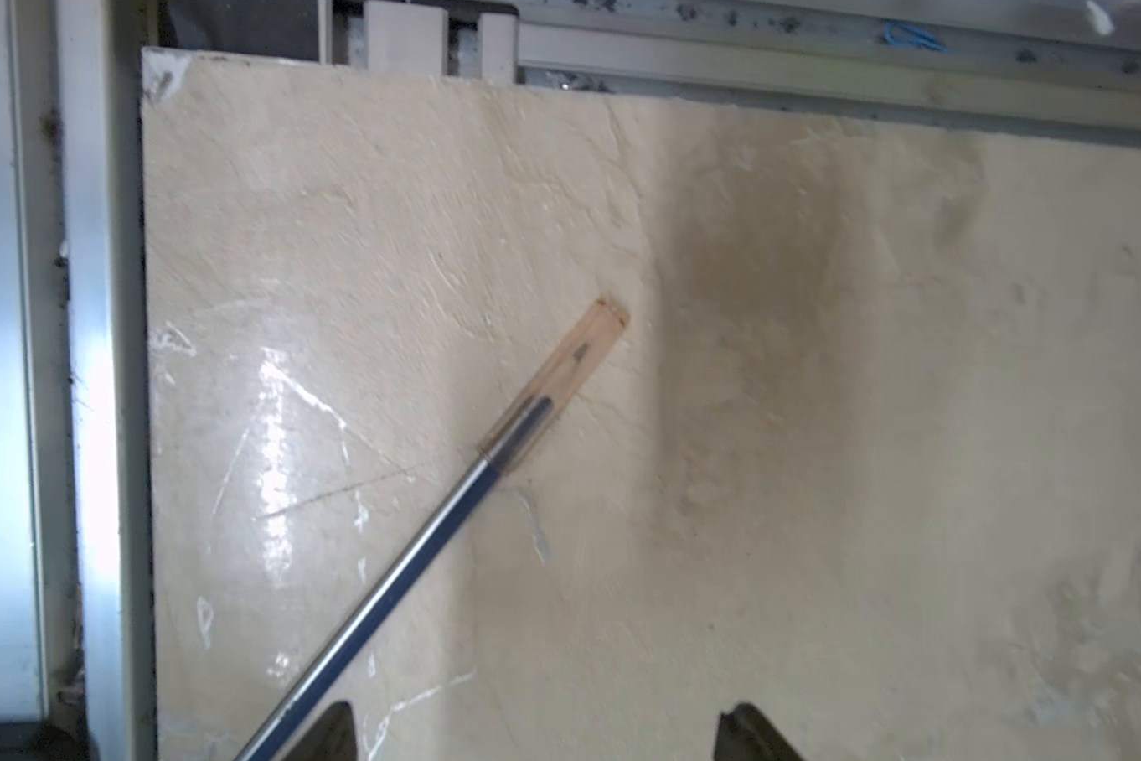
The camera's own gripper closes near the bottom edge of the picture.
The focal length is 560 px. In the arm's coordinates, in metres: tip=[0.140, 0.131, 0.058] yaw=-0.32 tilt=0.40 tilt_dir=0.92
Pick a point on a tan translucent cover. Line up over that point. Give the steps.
Tan translucent cover: pixel (560, 378)
Spot straight below the gripper: (514, 607)
Offset right in the image ≈ 0.012 m
Offset up in the image ≈ 0.056 m
Image right, in the arm's axes = (cos(yaw), sin(yaw)) = (cos(-0.32), sin(-0.32)) = (0.949, -0.315)
Image up, in the arm's axes = (-sin(yaw), cos(yaw)) = (0.315, 0.949)
Move = offset right × image right + offset up × image up = 0.012 × (0.949, -0.315) + 0.056 × (0.315, 0.949) = (0.029, 0.049) m
New position = tip + move = (0.140, 0.131) + (0.029, 0.049) = (0.169, 0.180) m
Length of the move = √(0.029² + 0.049²) = 0.057 m
Already lined up (within 0.02 m)? 0.057 ≥ 0.02, so no
